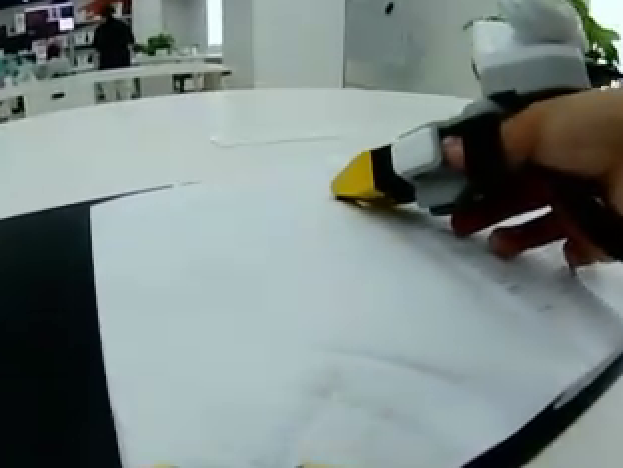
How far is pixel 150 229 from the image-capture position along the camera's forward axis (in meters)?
0.268

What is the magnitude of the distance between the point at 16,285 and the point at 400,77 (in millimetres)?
3541

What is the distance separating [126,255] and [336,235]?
0.129 meters

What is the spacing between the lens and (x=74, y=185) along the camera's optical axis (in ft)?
1.163

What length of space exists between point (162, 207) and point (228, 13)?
3032mm

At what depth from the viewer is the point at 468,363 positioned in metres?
0.161

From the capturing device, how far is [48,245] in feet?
0.805

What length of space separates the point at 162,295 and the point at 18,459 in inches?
4.30

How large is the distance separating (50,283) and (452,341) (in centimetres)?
21.2

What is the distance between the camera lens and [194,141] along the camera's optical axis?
1.669 ft

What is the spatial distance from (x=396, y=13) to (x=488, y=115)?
3.386 metres

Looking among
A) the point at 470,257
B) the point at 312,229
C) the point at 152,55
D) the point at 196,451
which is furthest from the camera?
the point at 152,55

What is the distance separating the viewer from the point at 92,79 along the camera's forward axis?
196.1 cm

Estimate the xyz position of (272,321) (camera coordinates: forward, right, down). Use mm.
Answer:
(185, -17, 39)

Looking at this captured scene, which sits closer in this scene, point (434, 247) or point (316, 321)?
point (316, 321)

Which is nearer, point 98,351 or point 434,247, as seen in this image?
point 98,351

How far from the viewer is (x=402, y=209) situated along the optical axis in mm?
303

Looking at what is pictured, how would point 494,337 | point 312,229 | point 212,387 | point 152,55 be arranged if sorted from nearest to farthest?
1. point 212,387
2. point 494,337
3. point 312,229
4. point 152,55

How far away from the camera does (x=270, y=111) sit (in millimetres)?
737

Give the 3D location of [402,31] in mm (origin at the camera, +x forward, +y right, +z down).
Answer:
(3044, 773, -1614)

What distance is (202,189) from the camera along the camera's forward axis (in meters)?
0.334

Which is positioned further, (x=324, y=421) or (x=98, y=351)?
(x=98, y=351)

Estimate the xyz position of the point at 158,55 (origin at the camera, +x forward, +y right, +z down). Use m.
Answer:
(4.850, -1.866, -2.368)
